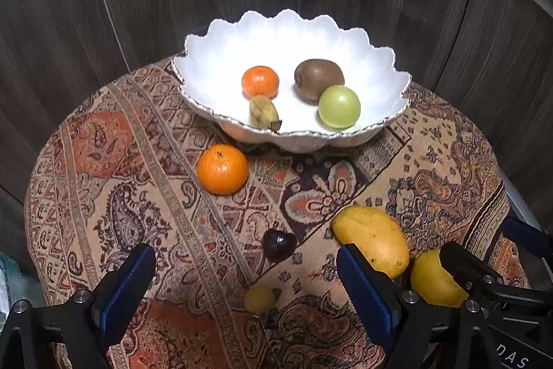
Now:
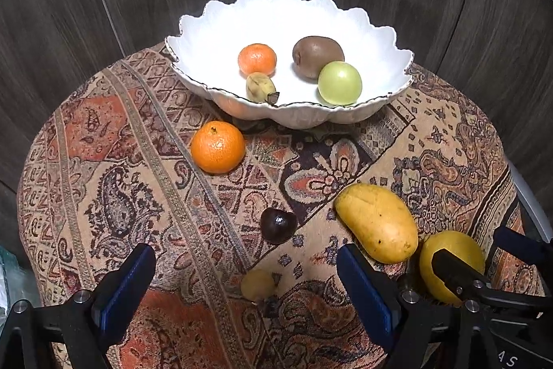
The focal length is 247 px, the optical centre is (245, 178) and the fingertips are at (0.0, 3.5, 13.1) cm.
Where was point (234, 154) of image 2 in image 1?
[238, 177]
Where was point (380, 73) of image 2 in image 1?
[378, 97]
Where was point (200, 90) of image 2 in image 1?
[206, 115]
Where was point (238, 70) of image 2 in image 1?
[242, 91]
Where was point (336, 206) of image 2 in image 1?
[332, 226]
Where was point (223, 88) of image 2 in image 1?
[229, 115]
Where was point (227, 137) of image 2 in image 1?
[232, 161]
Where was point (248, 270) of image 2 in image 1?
[251, 285]
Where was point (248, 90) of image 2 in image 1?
[252, 114]
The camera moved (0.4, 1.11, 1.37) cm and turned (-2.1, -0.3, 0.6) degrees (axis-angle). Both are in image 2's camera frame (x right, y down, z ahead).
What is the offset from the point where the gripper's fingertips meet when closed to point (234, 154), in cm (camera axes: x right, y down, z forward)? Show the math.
In image 1: (238, 177)
Lens distortion: small
With the camera's turn undone = (238, 177) rotated by (2.1, 0.3, -0.6) degrees = (239, 168)
Shift in y = 168 - 154 = 14 px
Pixels from centre = 168 - 178 = -10 px
Depth = (focal length · move down - pixels from centre · move ahead) / shift = (247 · 1.11 - (-10) · 1.37) / 14 = (274.17 - (-13.7)) / 14 = 287.87 / 14 = 20.6 cm
Right of the camera = (x - centre x) · depth / focal length = (234 - 245) · 20.6 / 247 = -0.9 cm
Down from the camera = (y - centre y) · depth / focal length = (154 - 178) · 20.6 / 247 = -2.0 cm
From the fingertips = (right, down, depth) - fingertips = (-0.9, -2.0, 20.6) - (0.0, 3.5, 13.1) = (-0.9, -5.5, 7.5) cm
Would closing now pinch that exact spot? no
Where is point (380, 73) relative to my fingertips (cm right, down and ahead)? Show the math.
In image 1: (378, 97)
Lens distortion: too large to triangulate
Depth by eye ≈ 25.1 cm
Right of the camera ≈ 16.5 cm
Down from the camera ≈ -12.8 cm
From the fingertips = (right, down, depth) - fingertips = (16.5, -12.8, 25.1) - (0.0, 3.5, 13.1) = (16.5, -16.3, 12.0) cm
Would closing now pinch that exact spot? no
